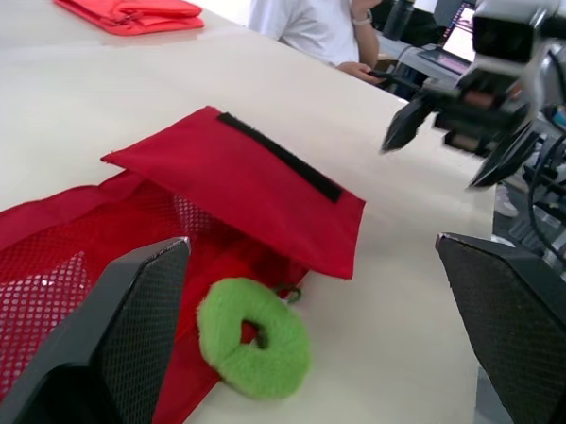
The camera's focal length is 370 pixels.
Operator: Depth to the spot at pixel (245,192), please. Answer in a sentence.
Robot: The range from the camera to the spot at pixel (245,192) is 24.3 cm.
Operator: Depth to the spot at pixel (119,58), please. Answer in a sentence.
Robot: The range from the camera to the spot at pixel (119,58) is 51.3 cm.
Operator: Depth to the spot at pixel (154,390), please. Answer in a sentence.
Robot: The range from the camera to the spot at pixel (154,390) is 7.5 cm.
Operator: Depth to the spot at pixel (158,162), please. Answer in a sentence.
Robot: The range from the camera to the spot at pixel (158,162) is 24.0 cm.
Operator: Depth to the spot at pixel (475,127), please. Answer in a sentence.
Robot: The range from the camera to the spot at pixel (475,127) is 28.5 cm.
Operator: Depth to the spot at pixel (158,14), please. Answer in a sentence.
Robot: The range from the camera to the spot at pixel (158,14) is 64.9 cm.
